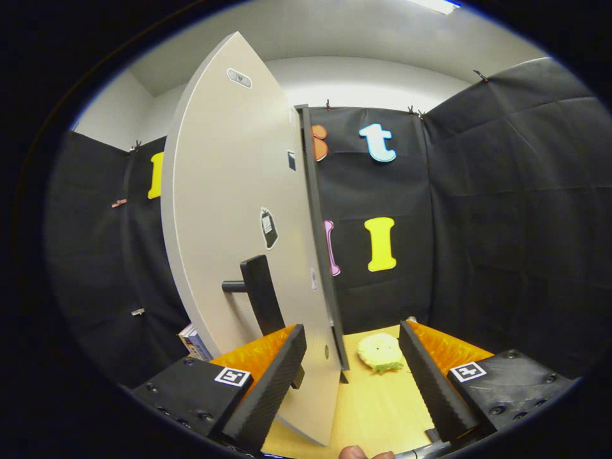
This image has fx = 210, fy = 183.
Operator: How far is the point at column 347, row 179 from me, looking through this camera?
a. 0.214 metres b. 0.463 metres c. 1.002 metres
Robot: c
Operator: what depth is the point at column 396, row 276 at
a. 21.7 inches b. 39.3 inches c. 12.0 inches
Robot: b
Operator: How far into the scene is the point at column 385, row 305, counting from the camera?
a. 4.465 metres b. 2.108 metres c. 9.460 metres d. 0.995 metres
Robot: d
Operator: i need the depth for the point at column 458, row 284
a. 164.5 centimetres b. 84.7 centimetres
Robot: b
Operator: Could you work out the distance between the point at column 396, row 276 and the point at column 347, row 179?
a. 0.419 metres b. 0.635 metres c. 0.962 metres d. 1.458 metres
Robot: b
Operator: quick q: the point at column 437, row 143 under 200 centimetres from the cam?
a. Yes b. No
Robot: a
